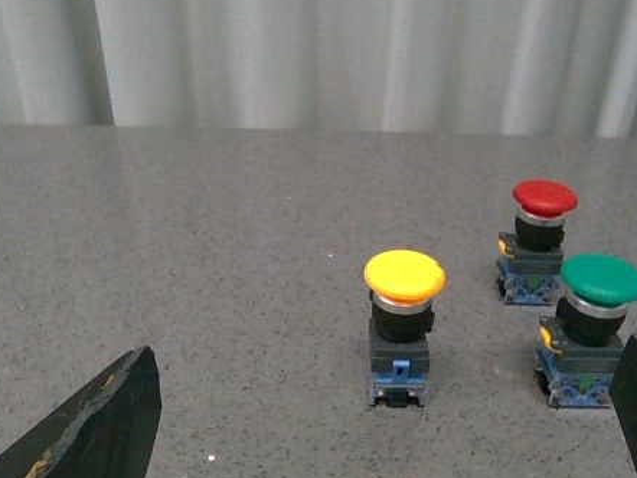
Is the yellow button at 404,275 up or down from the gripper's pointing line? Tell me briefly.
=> You'd move down.
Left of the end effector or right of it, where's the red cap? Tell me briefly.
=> I'd say right.
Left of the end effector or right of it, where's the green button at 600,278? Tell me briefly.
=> I'd say right.
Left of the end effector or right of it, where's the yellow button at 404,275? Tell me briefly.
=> I'd say right.
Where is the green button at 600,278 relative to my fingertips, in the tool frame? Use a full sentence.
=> The gripper should go 11.8 cm to the right, 8.2 cm down and 14.3 cm forward.
